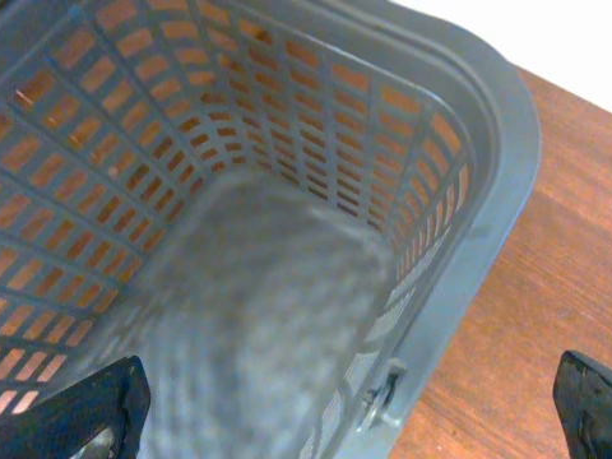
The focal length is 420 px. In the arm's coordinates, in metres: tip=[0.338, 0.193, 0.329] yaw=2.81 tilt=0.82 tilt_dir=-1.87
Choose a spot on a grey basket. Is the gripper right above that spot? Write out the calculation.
Grey basket: at (125, 100)
Where the gripper would land: (358, 382)
Gap right in the image ≈ -0.186 m
Gap up in the image ≈ 0.208 m
Image right, in the arm's axes = (cos(yaw), sin(yaw)) = (cos(2.81), sin(2.81)) = (-0.946, 0.326)
Image up, in the arm's axes = (-sin(yaw), cos(yaw)) = (-0.326, -0.946)
Move = gap right · image right + gap up · image up = -0.186 · (-0.946, 0.326) + 0.208 · (-0.326, -0.946) = (0.108, -0.257) m
Target = tip + move = (0.338, 0.193) + (0.108, -0.257) = (0.446, -0.064) m
Distance to move = √(0.108² + (-0.257)²) = 0.279 m
Lined up (within 0.02 m)? 0.279 ≥ 0.02, so no
